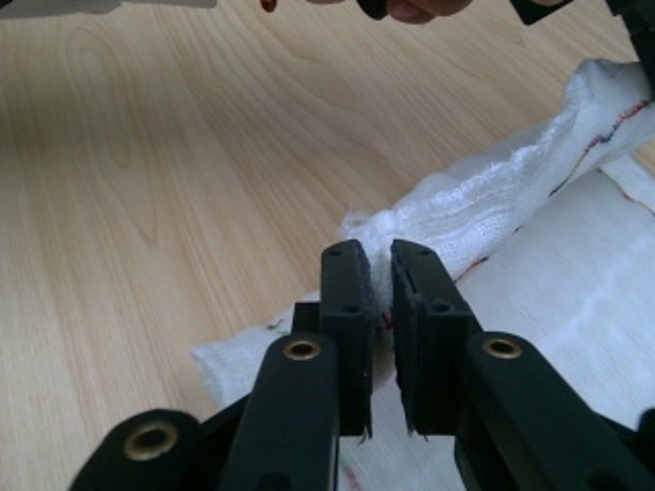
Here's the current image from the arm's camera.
Next: the point at (248, 111) or the point at (76, 463), which is closer to the camera? Tell me briefly.
The point at (76, 463) is closest.
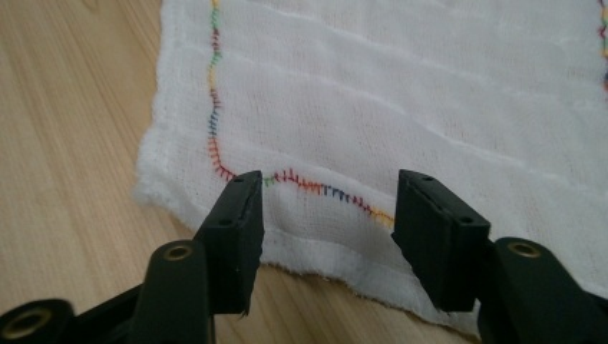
Next: the point at (134, 245) or the point at (512, 95), which is closer to the camera? Tell me briefly.
The point at (134, 245) is closest.
